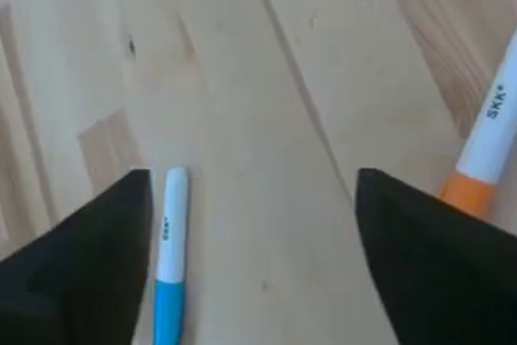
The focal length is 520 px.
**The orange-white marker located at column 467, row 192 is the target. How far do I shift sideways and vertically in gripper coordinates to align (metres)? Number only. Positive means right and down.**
[0.071, 0.027]

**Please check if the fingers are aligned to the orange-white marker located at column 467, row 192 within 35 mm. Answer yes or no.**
No.

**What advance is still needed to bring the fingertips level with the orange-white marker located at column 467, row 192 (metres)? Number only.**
0.042

